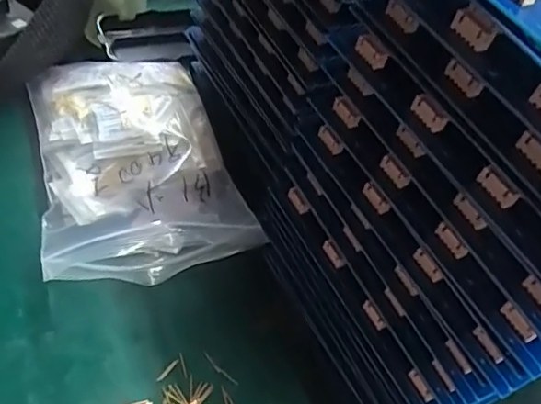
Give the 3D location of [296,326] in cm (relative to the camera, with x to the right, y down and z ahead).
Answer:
(1.7, 8.2, 37.4)

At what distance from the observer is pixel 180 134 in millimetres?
420

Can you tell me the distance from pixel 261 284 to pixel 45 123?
0.712ft

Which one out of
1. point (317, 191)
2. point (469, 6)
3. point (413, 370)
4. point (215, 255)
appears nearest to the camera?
point (469, 6)

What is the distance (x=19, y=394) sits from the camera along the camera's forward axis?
0.327 meters

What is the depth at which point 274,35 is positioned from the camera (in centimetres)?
36.3

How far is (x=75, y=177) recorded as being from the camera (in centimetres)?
39.8

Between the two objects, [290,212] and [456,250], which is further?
[290,212]

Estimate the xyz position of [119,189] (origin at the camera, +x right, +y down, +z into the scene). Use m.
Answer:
(-0.105, -0.009, 0.393)

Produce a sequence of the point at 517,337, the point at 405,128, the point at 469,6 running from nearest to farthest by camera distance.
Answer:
the point at 469,6
the point at 517,337
the point at 405,128

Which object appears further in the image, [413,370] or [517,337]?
[413,370]

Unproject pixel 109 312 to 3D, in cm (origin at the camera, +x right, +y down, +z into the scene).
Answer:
(-10.3, 7.1, 36.4)

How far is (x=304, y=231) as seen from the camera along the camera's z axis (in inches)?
13.63

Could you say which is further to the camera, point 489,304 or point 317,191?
point 317,191

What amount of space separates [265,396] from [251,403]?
0.034 feet

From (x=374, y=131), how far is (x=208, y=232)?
0.519ft

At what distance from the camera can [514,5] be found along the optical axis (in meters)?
0.185

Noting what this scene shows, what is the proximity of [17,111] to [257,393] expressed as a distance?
11.53 inches

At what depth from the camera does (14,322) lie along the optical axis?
0.356m

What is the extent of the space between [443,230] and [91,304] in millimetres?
230

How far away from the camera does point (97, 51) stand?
51.6 cm

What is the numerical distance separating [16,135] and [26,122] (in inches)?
0.51

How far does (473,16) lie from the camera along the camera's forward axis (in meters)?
0.196
